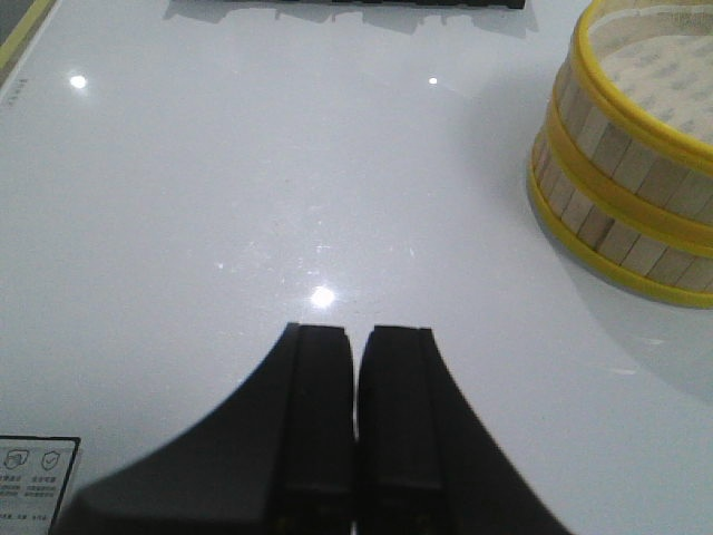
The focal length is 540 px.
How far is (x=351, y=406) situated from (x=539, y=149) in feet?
1.270

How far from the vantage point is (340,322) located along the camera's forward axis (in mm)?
374

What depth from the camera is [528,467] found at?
12.56 inches

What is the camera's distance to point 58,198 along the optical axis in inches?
17.25

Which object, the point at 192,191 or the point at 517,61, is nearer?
the point at 192,191

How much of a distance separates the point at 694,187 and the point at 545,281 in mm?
117

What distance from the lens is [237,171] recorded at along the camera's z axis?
46.0cm

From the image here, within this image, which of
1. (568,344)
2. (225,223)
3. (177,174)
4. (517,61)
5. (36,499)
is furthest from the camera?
(517,61)

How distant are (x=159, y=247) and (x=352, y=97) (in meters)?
0.232

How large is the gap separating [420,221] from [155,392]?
225mm

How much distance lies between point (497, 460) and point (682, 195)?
0.306m

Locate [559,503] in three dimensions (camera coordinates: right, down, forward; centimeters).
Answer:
(11.3, 14.5, 30.8)

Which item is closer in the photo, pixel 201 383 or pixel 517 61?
pixel 201 383

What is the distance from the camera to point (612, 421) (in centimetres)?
33.6

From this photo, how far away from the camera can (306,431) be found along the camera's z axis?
0.083 metres

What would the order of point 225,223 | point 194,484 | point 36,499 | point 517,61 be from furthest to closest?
point 517,61 → point 225,223 → point 36,499 → point 194,484

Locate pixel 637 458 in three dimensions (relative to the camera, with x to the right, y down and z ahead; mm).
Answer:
(164, 127, 323)

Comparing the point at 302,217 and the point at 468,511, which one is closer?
the point at 468,511

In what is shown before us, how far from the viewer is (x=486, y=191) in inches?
17.80

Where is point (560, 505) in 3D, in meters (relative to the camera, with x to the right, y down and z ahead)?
(0.113, 0.146, 0.307)

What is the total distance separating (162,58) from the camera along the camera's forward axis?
556mm

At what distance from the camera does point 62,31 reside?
0.582 meters

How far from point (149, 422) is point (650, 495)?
292 mm
